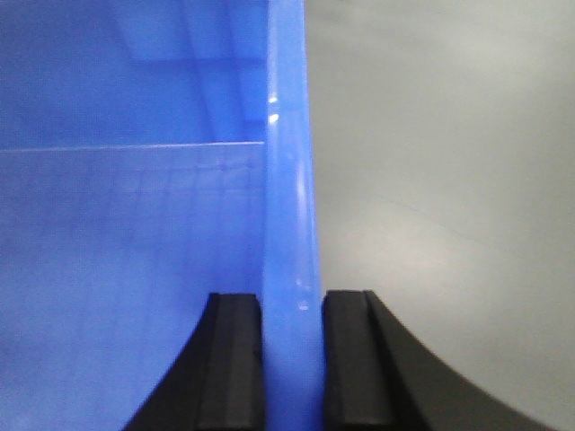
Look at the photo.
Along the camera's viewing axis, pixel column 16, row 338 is 280 millimeters out.
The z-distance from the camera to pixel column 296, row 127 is 134 millimeters.
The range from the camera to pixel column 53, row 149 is 354 millimeters.
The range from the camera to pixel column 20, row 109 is 296 millimeters.
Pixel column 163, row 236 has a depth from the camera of 293 millimeters.
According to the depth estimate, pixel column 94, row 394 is 272 millimeters from the camera.
